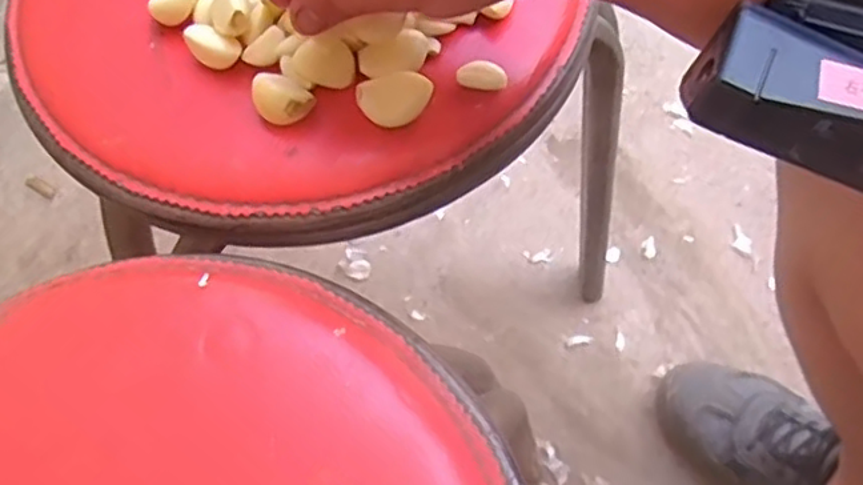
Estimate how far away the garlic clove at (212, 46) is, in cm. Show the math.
Edges: (183, 31), (238, 59)
Actual size ≈ 2.7 cm
Size in pixels = √((238 - 183)² + (59 - 31)²) = 62 px
Focal length ≈ 780 px
Distance from the camera = focal length · actual size / size in pixels = 780 · 2.7 / 62 = 34.0 cm
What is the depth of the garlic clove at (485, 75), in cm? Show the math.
Edges: (455, 75), (507, 75)
Actual size ≈ 2.3 cm
Size in pixels = 507 - 455 = 52 px
Distance from the camera = focal length · actual size / size in pixels = 780 · 2.3 / 52 = 34.5 cm
